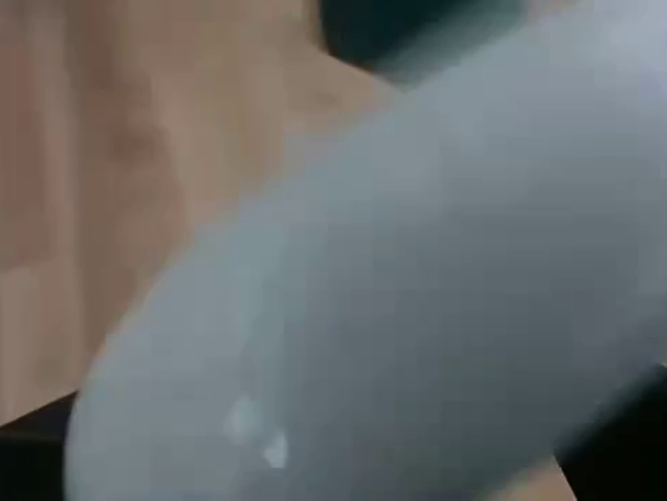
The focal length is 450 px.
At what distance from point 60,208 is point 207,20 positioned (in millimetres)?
196

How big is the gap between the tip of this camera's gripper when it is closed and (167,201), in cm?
23.9

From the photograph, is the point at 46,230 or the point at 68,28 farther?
the point at 68,28

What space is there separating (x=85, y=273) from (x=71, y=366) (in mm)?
58

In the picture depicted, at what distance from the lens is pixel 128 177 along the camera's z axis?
0.311m

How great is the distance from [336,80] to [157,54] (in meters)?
0.144

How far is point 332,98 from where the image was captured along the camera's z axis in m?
0.351

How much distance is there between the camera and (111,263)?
287 mm

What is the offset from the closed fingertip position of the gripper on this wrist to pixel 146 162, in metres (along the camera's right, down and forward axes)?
(-0.142, -0.082, 0.208)

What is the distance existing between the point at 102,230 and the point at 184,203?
55 mm

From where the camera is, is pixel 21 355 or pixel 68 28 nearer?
pixel 21 355

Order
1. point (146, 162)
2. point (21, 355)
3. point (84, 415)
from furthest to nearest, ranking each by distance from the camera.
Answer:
point (146, 162) → point (21, 355) → point (84, 415)

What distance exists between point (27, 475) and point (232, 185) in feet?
0.928

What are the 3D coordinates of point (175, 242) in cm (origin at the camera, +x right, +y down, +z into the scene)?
(-10.4, -0.5, 29.5)

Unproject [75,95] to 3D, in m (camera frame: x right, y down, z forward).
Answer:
(-0.194, -0.117, 0.336)

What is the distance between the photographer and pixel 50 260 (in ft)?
0.933

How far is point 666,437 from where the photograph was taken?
2.50 inches

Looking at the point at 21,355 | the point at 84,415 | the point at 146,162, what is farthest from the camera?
the point at 146,162

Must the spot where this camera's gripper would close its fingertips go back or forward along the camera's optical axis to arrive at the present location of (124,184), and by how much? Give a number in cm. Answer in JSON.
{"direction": "forward", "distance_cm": 20.0}

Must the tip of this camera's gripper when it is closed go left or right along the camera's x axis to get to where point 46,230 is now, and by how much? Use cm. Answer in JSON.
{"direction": "left", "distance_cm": 19.8}

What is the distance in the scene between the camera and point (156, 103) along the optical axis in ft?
1.108

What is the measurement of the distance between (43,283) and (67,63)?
0.596 feet

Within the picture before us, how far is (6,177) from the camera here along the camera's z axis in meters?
0.305

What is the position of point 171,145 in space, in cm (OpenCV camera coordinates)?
(-11.7, -7.6, 32.4)

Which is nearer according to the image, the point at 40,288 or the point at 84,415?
the point at 84,415

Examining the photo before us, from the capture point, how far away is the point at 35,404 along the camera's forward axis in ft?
0.825

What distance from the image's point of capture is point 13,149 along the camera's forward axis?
314 mm
